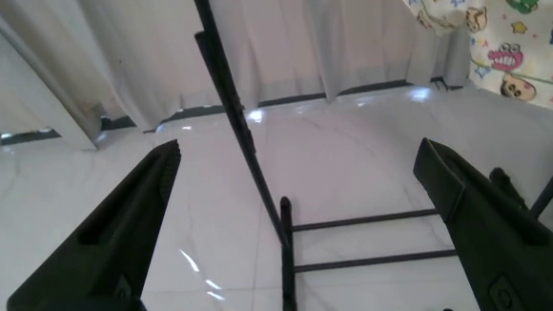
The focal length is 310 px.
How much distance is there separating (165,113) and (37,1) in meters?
0.672

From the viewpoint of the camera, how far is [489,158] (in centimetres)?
110.4

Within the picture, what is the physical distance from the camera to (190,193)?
1.271 m

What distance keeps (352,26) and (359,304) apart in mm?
1074

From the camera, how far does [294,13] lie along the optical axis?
4.196ft

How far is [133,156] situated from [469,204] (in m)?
1.561

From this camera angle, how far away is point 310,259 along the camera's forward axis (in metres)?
0.976

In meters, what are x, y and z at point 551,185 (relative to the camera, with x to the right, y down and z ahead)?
(0.684, 0.075, 0.766)

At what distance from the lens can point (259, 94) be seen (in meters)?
1.539

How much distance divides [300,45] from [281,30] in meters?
0.110

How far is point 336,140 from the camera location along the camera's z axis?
131.4 centimetres

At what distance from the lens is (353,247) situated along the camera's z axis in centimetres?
97.6

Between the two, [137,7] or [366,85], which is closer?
[137,7]

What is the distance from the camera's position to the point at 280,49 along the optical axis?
1391 millimetres

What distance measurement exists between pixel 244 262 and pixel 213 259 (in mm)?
114

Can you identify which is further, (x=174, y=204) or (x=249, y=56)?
(x=249, y=56)

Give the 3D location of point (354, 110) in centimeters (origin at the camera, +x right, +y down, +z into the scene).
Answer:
(35.5, -20.7, 142.3)

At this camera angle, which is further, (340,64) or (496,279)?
(340,64)

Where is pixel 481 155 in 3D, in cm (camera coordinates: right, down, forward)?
(74.3, 0.2, 111.7)

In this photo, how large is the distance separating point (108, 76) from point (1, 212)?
0.826 meters

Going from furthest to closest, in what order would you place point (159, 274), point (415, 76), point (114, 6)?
1. point (415, 76)
2. point (114, 6)
3. point (159, 274)

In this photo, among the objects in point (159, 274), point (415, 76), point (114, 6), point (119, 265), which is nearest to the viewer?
point (119, 265)

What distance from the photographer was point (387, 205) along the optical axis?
1056 millimetres
